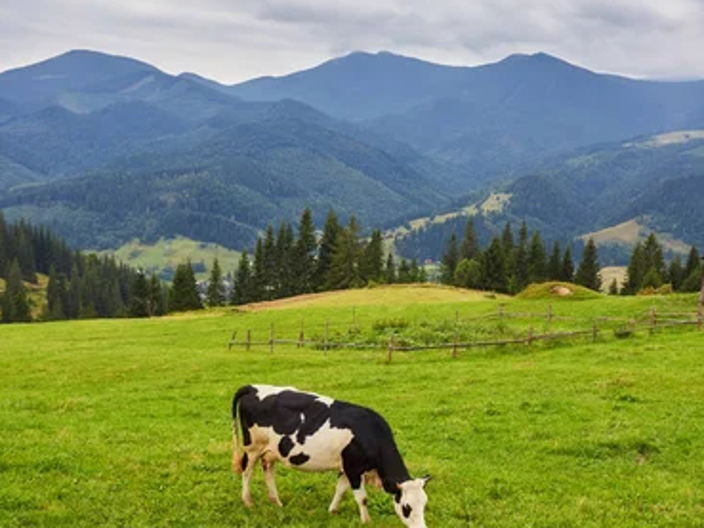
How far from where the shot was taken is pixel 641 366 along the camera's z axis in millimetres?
28206

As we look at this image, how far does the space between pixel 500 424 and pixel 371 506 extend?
8475 mm

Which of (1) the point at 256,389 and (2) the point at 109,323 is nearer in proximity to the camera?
(1) the point at 256,389

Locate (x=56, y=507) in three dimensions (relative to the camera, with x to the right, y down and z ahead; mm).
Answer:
(-5402, 4531, 11693)

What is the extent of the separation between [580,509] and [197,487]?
8412mm

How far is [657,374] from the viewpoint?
25878 mm

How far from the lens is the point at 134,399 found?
25.7m

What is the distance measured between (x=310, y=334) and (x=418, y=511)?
3696 centimetres

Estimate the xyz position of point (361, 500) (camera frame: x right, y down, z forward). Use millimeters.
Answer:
(207, 4735, 12045)

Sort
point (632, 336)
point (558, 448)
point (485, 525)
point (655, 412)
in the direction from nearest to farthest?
point (485, 525)
point (558, 448)
point (655, 412)
point (632, 336)

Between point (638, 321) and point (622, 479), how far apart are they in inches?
1239

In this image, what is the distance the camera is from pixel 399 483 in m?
11.8

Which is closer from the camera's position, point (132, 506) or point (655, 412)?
point (132, 506)

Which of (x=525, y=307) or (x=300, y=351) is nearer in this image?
(x=300, y=351)

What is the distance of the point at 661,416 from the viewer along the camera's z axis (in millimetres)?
19855

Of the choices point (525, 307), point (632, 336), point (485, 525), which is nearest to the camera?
point (485, 525)

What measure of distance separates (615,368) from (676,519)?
669 inches

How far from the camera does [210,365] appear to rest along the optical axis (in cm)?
3472

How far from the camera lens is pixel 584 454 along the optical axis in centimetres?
1675

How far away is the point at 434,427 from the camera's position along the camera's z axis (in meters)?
20.2

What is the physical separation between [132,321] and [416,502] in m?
59.7

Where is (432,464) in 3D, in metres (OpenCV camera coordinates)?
(2.15, 5.35, 15.94)

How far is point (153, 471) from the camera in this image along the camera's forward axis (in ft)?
48.5
